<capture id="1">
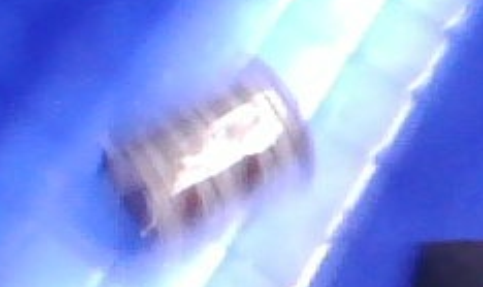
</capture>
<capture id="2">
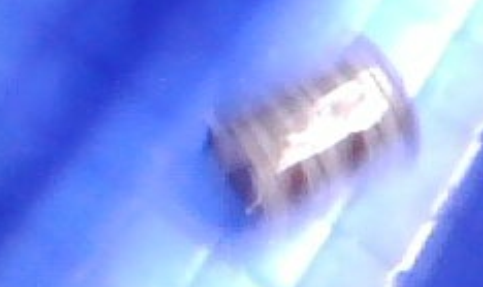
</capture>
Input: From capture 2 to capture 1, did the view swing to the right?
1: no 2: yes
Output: 2
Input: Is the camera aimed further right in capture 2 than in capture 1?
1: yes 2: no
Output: 2
